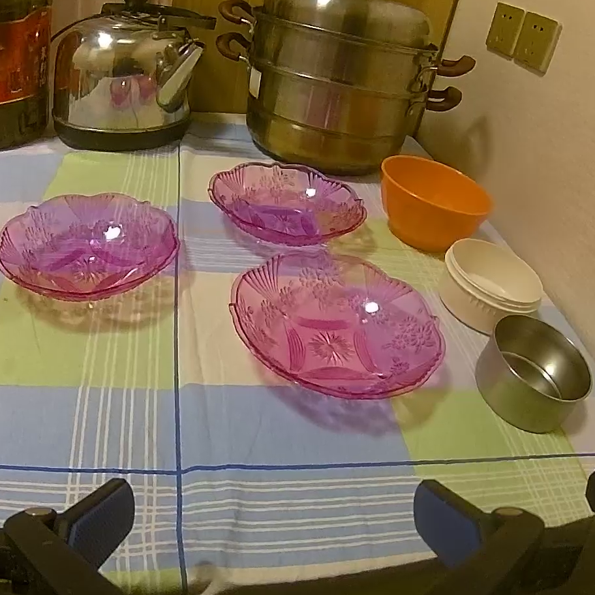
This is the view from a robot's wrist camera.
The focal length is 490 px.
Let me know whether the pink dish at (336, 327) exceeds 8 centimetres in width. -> yes
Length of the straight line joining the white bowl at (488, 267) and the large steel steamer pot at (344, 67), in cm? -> about 31.7 centimetres
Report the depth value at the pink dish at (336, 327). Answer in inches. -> about 17.1 inches
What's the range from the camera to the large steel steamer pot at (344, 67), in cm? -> about 54.2 centimetres
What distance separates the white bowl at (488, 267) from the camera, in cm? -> about 52.0 centimetres
